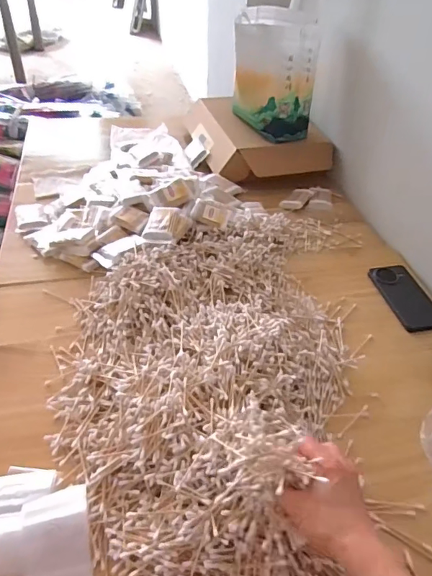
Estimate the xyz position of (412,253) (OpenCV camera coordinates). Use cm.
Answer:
(36.1, -6.4, 84.4)

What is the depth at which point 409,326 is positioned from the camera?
2.374ft

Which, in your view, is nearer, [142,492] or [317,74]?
[142,492]

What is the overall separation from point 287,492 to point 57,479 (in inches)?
10.76

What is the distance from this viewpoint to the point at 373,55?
0.907 m

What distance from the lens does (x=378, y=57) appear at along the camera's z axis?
898mm

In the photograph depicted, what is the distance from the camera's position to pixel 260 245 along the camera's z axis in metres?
0.815

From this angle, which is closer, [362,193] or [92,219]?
[92,219]

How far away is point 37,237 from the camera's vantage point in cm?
87.3

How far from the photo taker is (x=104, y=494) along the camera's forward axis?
0.528 meters

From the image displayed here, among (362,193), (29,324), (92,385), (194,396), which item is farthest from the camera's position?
(362,193)

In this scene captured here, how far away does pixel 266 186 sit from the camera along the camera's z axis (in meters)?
1.054

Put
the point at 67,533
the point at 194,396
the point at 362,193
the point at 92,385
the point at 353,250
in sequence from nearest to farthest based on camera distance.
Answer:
the point at 67,533 < the point at 194,396 < the point at 92,385 < the point at 353,250 < the point at 362,193

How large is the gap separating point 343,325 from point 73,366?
0.410 meters

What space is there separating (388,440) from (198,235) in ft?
1.475

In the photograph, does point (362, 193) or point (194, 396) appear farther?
point (362, 193)

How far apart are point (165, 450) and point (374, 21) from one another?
864 mm

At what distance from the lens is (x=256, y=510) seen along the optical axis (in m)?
0.471

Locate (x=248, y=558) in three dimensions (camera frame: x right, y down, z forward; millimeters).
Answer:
(33, 270, 464)

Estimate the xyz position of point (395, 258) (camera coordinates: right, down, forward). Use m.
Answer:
(0.329, -0.055, 0.841)

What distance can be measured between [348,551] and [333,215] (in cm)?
71.0

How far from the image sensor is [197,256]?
791 mm

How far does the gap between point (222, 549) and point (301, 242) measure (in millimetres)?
564
